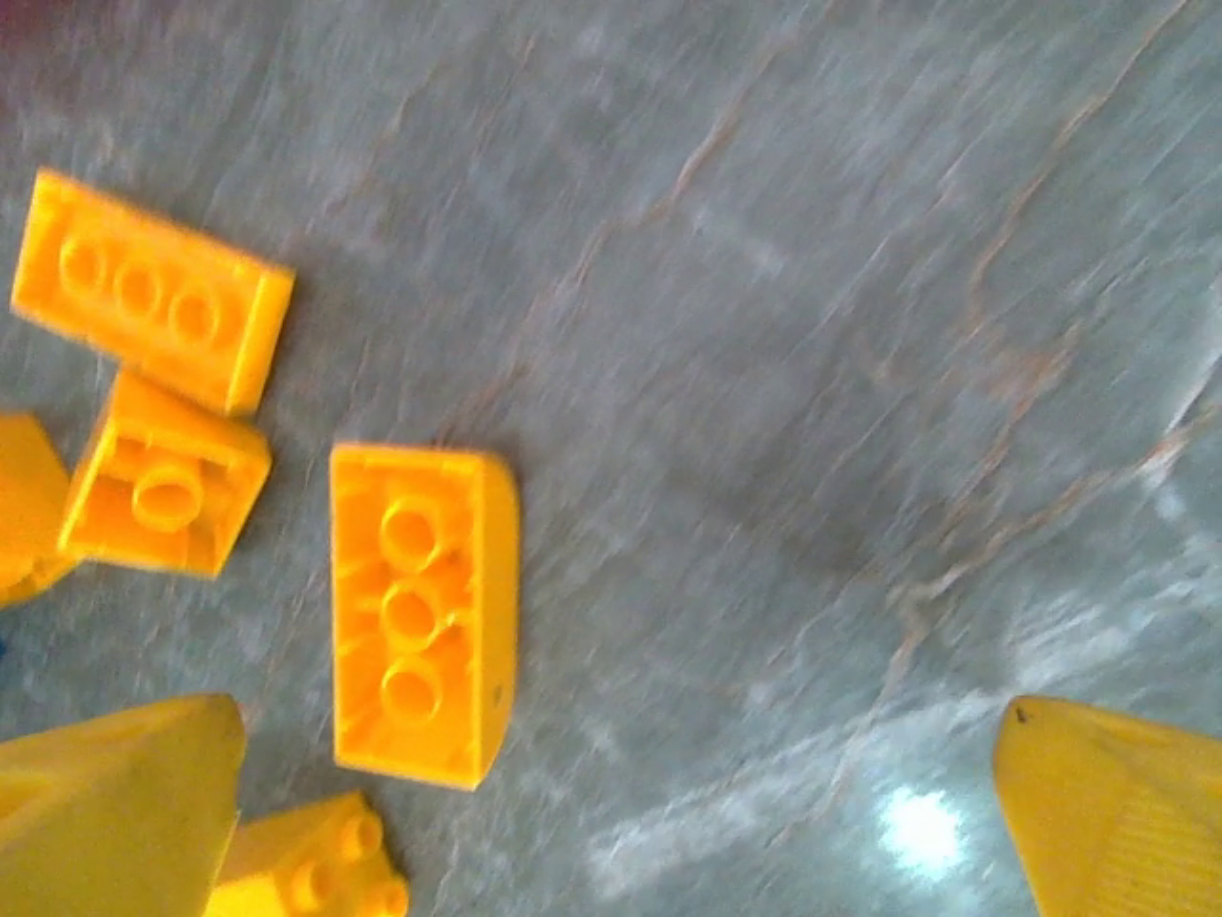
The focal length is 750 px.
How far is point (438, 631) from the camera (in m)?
0.143
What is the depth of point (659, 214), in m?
0.145
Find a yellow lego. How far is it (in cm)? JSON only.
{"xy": [422, 516], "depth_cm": 14.2}
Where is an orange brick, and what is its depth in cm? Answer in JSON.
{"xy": [167, 482], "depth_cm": 15.8}
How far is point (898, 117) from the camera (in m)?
0.132
